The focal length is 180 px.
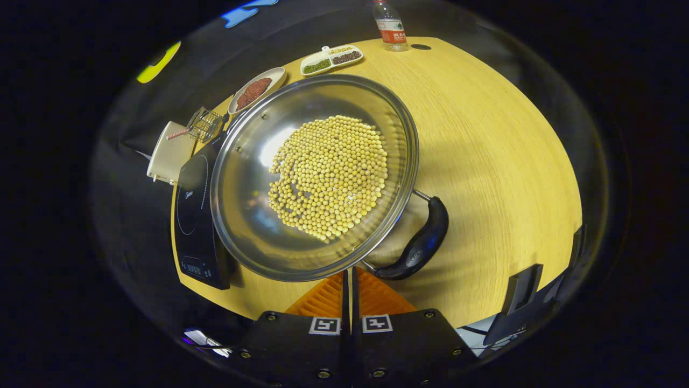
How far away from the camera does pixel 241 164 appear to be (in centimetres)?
21.7

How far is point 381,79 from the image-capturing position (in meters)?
0.250

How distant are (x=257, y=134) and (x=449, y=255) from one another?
1.009 feet

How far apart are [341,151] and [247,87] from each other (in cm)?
43.8

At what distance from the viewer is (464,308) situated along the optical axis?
0.410ft

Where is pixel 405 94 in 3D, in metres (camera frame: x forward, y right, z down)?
(0.226, 0.100, -0.197)

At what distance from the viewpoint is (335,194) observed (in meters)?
0.188

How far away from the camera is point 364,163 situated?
184 millimetres

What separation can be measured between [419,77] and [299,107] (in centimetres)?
23.5

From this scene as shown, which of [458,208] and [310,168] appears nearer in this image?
[458,208]

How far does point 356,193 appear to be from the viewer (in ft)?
0.594

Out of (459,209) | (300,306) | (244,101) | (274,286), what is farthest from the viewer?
(244,101)

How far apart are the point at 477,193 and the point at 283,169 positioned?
0.245 m

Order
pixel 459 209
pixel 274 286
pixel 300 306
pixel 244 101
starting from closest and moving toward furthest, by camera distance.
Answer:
pixel 300 306 → pixel 459 209 → pixel 274 286 → pixel 244 101

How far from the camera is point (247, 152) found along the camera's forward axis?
22.0 centimetres

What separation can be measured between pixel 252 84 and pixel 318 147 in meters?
0.412

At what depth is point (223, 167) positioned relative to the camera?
20.1cm

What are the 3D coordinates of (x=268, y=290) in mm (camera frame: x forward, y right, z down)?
(204, -113, 154)

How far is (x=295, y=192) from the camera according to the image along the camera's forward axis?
0.206 metres

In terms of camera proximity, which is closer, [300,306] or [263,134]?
[300,306]

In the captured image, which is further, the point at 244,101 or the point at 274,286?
the point at 244,101

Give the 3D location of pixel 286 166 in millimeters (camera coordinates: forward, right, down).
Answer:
(217, -79, -48)

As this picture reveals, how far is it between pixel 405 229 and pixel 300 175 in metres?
0.141
